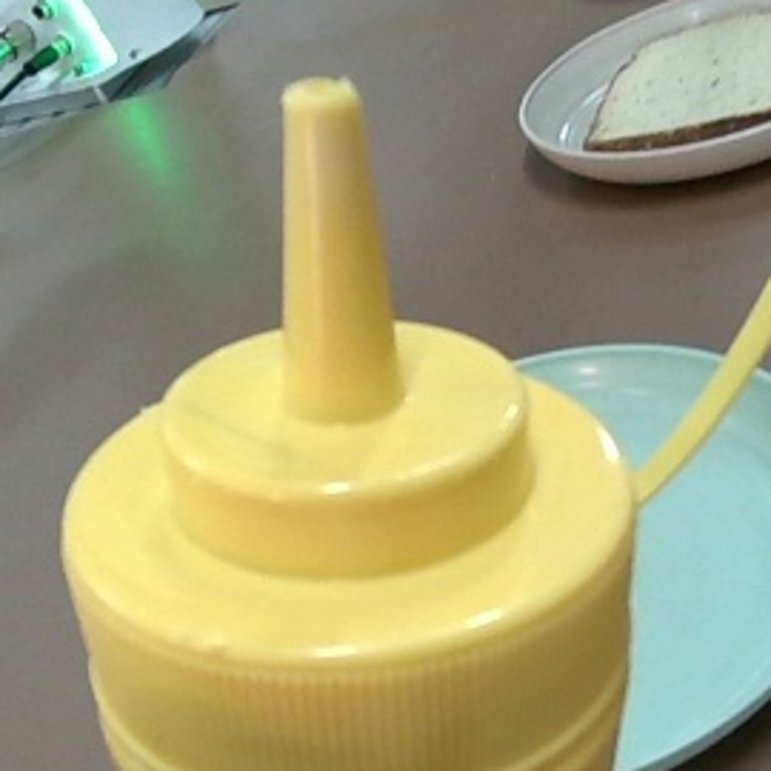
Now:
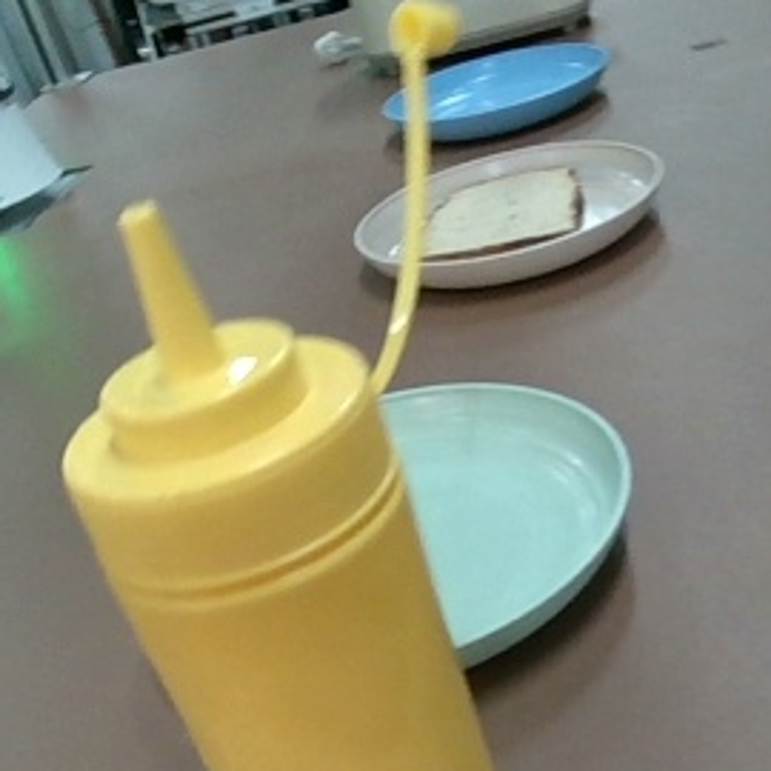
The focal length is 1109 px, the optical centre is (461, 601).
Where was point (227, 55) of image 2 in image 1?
out of view
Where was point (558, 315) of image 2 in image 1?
[769, 226]
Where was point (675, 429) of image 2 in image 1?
out of view
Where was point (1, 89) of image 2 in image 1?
out of view
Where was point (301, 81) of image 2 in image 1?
out of view
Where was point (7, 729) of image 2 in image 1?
out of view
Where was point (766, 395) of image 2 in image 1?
out of view
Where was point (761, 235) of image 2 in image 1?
out of view
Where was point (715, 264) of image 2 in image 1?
out of view
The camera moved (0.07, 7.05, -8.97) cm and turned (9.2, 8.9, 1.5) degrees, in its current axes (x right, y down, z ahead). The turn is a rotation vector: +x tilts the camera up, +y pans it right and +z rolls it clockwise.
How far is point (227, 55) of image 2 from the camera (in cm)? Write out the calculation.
Same point in image 1: out of view, so can't triangulate
Depth by eye ≈ 152.8 cm
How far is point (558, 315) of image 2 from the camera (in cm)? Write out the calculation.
Same point in image 1: (769, 226)
Lens distortion: small
With the camera's turn undone = (769, 226) rotated by (-9.2, -8.9, -1.5) degrees = (574, 419)
Disparity in y = 419 − 315 = 104 px
Pixels from centre = 419 − 601 = -182 px
Depth = (focal length × move down − pixels from centre × move ahead) / disparity = (1109 × 7.05 − (-182) × (-8.97)) / 104 = (7818.45 − 1632.54) / 104 = 6185.91 / 104 = 59.5 cm
